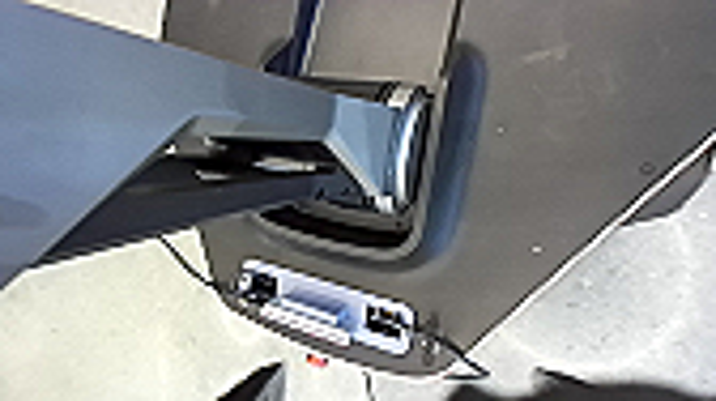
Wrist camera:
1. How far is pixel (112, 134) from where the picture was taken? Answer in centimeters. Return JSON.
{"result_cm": 12.6}
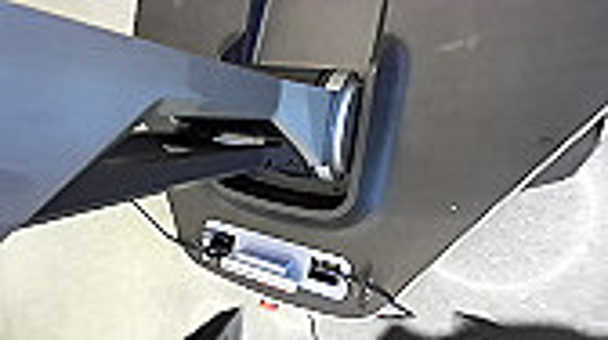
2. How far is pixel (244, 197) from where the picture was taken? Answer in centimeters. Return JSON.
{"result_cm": 43.0}
